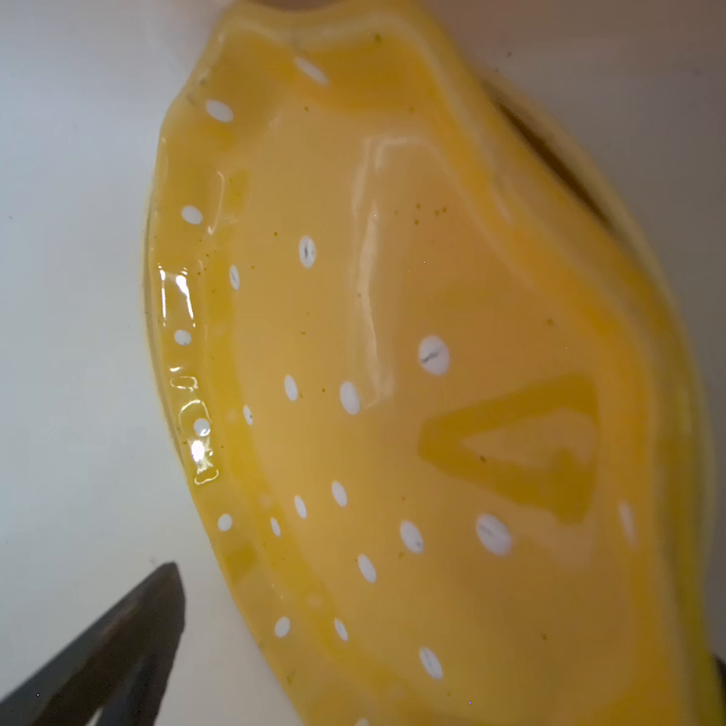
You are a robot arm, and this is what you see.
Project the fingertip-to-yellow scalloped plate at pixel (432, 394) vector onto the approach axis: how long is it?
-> 2.9 cm
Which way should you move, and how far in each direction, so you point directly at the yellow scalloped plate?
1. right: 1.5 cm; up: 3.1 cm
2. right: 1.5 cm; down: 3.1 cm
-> 1.
